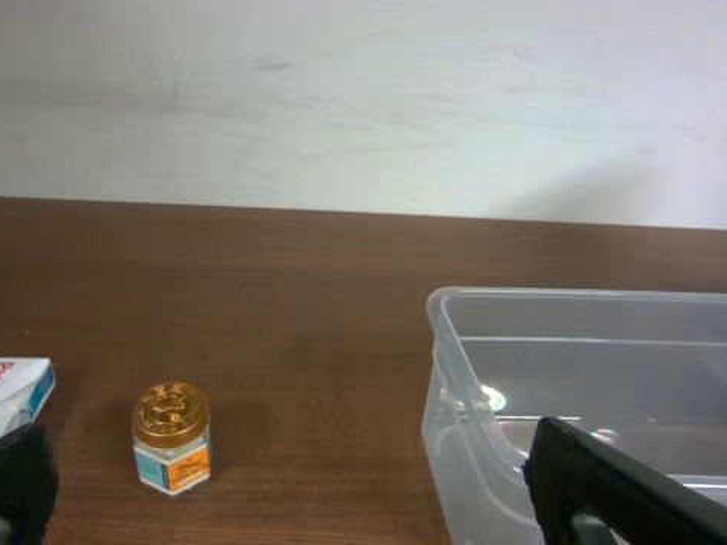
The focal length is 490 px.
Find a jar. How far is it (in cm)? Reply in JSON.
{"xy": [171, 439], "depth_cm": 25.1}
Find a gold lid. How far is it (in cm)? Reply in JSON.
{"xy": [171, 406], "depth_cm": 26.2}
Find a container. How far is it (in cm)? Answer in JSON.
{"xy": [650, 365], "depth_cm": 30.8}
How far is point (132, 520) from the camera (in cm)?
25.9
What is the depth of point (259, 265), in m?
0.501
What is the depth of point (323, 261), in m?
0.516
